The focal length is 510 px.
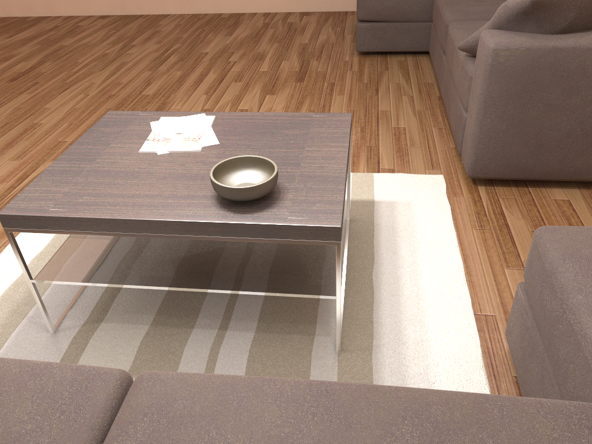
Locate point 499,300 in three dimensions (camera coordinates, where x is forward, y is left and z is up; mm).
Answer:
(2021, -803, -309)

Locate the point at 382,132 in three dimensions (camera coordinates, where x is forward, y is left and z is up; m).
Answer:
(3.34, -0.56, 0.59)

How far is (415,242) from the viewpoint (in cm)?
234

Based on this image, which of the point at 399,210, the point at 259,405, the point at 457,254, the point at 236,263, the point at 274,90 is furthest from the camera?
the point at 274,90

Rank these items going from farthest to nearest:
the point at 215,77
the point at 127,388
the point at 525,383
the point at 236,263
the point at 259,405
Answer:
1. the point at 215,77
2. the point at 236,263
3. the point at 525,383
4. the point at 127,388
5. the point at 259,405

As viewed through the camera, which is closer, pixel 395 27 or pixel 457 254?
pixel 457 254

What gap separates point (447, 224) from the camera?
244cm

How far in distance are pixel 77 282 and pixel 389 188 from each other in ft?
5.32

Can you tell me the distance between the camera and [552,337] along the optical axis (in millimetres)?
1313

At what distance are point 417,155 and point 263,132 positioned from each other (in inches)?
51.1

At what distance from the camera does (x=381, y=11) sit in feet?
14.4

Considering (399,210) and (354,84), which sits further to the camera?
(354,84)

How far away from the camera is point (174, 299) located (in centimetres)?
210

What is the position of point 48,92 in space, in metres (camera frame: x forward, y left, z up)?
(4.25, 2.05, 1.07)

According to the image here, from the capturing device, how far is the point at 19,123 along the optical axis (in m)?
3.73

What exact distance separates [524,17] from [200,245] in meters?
1.77

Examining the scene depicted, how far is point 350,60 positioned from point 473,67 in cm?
207

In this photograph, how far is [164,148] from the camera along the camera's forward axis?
1980 millimetres

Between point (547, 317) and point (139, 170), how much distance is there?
4.59ft

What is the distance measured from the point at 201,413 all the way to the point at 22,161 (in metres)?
2.79

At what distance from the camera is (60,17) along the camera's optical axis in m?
6.58

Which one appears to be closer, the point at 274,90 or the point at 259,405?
the point at 259,405

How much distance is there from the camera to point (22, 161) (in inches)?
127
